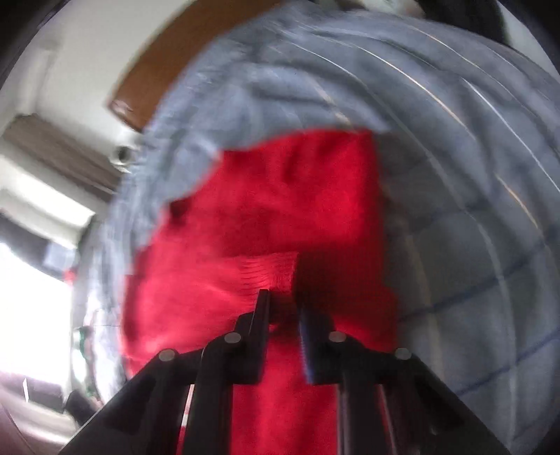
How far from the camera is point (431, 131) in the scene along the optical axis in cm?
11.9

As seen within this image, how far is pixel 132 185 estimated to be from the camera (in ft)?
2.19

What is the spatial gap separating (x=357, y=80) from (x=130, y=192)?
787 mm

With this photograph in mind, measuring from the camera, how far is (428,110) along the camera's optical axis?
12.2cm

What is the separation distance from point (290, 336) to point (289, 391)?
0.04 metres

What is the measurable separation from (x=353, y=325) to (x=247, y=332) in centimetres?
5.3

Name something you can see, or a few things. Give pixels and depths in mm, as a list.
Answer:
- ribbed red cuff [272,273]: 130 mm

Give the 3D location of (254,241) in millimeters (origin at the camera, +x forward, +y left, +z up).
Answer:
(157, 21, -1)

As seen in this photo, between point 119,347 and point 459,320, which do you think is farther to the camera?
point 119,347

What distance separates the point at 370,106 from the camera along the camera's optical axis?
0.15 metres

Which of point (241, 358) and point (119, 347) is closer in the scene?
point (241, 358)

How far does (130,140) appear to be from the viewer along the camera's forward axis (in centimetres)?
156.3

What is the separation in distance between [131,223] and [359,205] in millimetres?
521

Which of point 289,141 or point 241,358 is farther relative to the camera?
point 289,141

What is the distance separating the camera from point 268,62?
0.36 metres

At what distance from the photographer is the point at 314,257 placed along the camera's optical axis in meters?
0.13

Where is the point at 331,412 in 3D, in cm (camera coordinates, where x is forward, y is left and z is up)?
(8.9, -2.6, -9.4)

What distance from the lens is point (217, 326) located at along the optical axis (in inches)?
5.45
